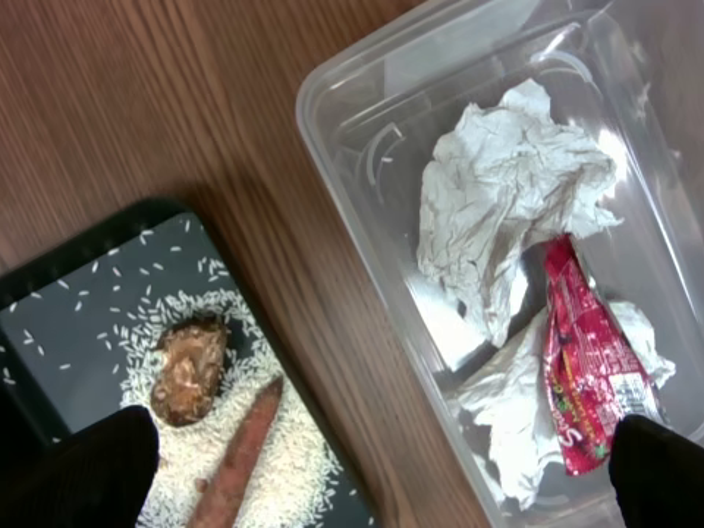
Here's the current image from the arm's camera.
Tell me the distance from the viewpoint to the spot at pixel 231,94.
292 millimeters
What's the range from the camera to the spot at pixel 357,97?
232 millimeters
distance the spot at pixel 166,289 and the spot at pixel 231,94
126 millimeters
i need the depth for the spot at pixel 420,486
319 millimeters
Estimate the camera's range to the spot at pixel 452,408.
305 millimeters
